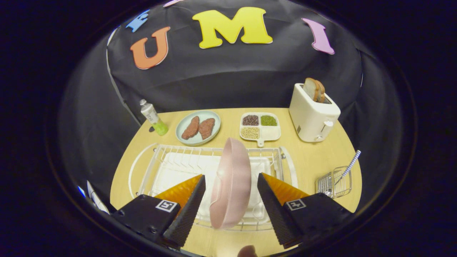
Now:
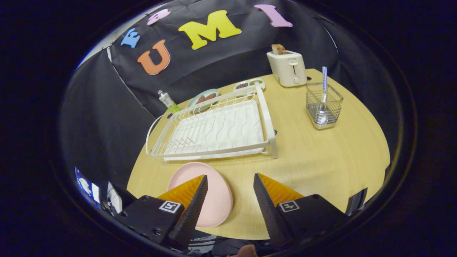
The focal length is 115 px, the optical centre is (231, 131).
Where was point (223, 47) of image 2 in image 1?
[240, 56]
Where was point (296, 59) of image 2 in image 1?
[334, 117]
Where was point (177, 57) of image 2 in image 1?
[176, 53]
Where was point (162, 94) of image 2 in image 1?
[146, 106]
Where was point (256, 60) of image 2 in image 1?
[274, 84]
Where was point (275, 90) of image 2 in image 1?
[288, 138]
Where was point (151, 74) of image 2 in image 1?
[140, 68]
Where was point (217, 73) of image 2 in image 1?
[220, 87]
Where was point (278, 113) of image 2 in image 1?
[288, 181]
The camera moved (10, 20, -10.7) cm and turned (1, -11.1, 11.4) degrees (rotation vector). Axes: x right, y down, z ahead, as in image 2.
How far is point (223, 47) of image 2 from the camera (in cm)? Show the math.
Same point in image 1: (240, 56)
Lens distortion: too large to triangulate
Estimated depth ≈ 53.8 cm
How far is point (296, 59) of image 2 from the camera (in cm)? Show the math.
Same point in image 1: (334, 117)
Lens distortion: too large to triangulate
Estimated depth ≈ 30.0 cm
